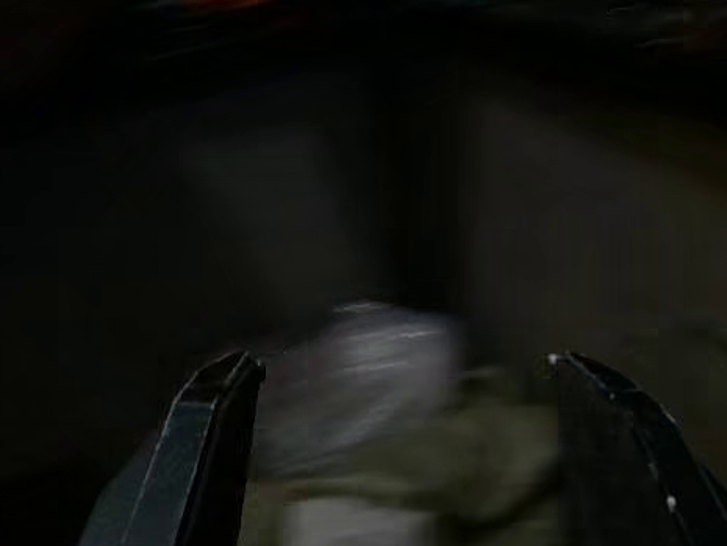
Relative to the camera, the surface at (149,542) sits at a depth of 66 mm.
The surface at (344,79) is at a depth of 869 mm.
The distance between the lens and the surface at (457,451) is 710 mm.
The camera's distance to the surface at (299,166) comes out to 890 mm.
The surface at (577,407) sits 104 mm from the camera.
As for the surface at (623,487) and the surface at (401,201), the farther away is the surface at (401,201).
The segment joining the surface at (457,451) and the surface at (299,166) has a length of 434 mm.
